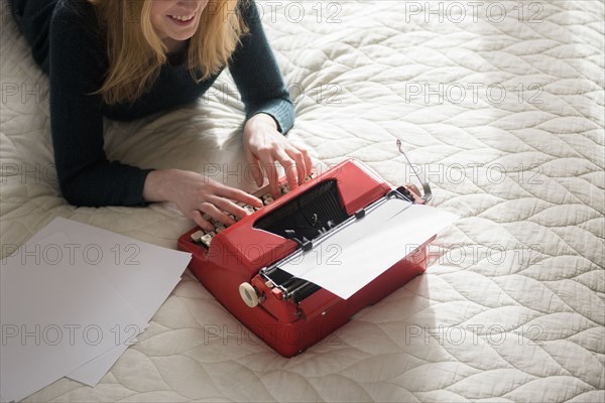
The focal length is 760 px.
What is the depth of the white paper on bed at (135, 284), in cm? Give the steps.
Opposite edges: (91, 225), (91, 386)
Physical size ≈ 26.8 cm
Size in the image = 386 - 225 = 161 px
Distance = focal length * physical size / size in the image = 760 * 26.8 / 161 = 126.5 cm
